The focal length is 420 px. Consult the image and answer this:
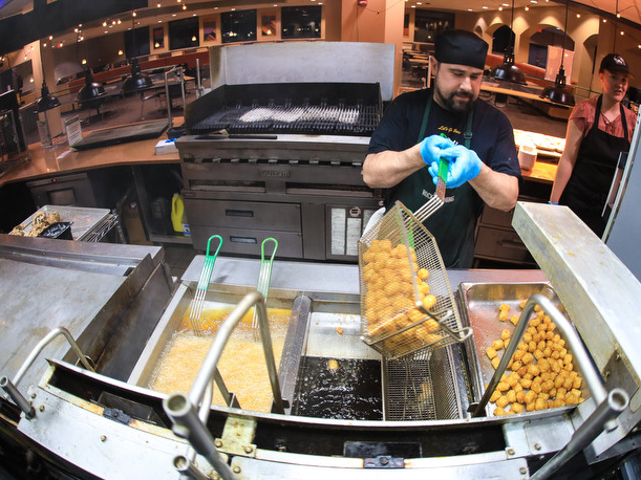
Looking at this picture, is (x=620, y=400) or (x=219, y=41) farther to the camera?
(x=219, y=41)

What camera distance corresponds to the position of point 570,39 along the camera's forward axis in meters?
3.69

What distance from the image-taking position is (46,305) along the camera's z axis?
186 centimetres

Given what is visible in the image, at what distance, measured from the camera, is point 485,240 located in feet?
12.6

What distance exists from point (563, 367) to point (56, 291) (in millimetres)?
2117

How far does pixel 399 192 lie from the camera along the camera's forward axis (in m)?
2.33

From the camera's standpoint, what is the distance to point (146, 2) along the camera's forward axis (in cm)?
403

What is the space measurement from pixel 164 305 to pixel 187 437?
5.33ft

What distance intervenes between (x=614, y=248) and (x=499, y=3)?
3.38 metres

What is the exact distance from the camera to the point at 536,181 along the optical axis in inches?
137

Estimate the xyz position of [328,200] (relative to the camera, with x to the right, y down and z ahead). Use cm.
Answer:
(9, -36, 384)

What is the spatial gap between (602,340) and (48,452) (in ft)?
4.78

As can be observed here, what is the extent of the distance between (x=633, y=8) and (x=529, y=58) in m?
0.96

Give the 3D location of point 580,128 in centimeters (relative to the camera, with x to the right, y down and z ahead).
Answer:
(189, -81, 289)

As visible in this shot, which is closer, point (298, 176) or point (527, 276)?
point (527, 276)

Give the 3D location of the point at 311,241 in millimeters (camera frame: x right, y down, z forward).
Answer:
(-80, 14, 4122)

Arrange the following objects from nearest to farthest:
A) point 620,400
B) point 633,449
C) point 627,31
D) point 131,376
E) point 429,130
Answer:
point 620,400, point 633,449, point 131,376, point 429,130, point 627,31

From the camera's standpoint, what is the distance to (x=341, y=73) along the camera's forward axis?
433cm

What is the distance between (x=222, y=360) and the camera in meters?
1.80

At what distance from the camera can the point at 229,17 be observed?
4.38 meters

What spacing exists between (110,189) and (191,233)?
86 cm

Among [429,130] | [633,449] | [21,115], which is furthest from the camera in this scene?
[21,115]

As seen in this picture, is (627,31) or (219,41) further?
(219,41)
